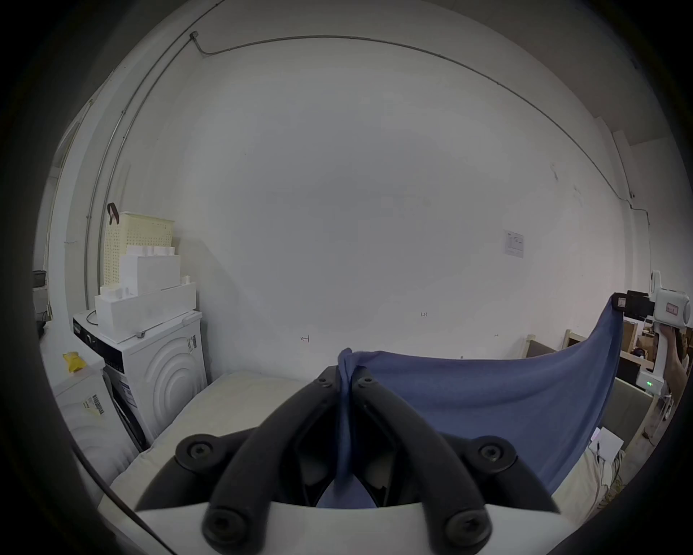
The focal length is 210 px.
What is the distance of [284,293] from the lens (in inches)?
41.10

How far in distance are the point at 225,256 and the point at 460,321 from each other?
142.4 cm

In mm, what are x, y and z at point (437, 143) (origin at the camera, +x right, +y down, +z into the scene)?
(559, -829, 1011)

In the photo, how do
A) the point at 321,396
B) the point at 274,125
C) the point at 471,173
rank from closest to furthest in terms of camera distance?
the point at 321,396 < the point at 274,125 < the point at 471,173

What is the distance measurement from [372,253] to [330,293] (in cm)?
30.2

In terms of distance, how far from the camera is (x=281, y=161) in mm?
981

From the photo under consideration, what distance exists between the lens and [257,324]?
105.0 centimetres

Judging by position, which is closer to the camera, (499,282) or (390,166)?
(390,166)

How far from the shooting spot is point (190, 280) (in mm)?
1016

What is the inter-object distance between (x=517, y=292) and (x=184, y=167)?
95.60 inches

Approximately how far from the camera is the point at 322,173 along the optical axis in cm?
99.9

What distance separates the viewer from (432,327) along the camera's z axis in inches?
43.09

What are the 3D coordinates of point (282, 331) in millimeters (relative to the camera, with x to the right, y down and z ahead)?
(-354, 290, 1057)

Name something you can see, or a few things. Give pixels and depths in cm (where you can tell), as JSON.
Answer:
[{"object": "pale mattress", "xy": [241, 398], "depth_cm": 77.8}, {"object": "bunched blue shirt", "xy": [488, 404]}, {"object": "white washing machine", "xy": [149, 372]}]

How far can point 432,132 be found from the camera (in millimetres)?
1001

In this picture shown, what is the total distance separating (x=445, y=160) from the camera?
102.4 cm

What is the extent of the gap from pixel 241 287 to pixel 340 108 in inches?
47.39

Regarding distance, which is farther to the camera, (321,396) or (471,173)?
(471,173)
